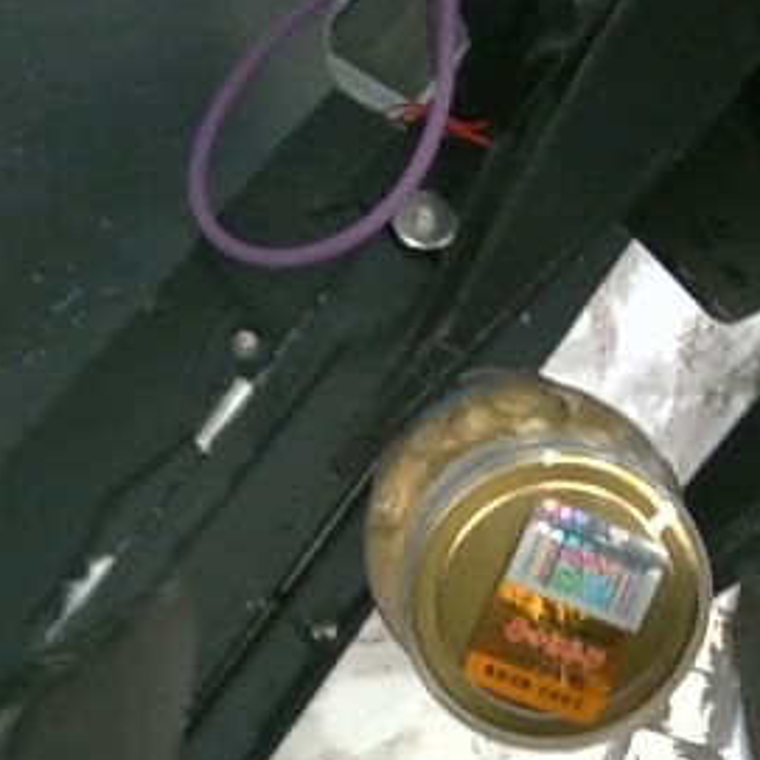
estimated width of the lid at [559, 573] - 1.4 inches
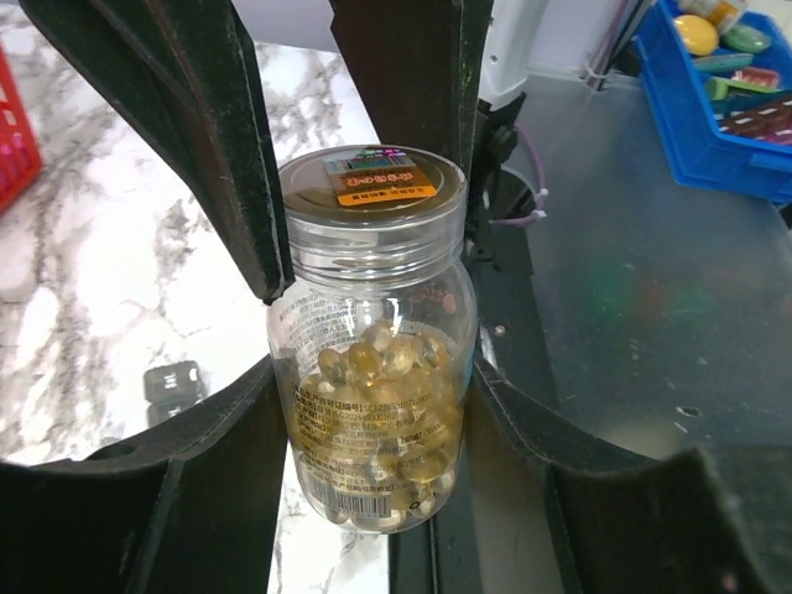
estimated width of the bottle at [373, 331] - 1.8 inches
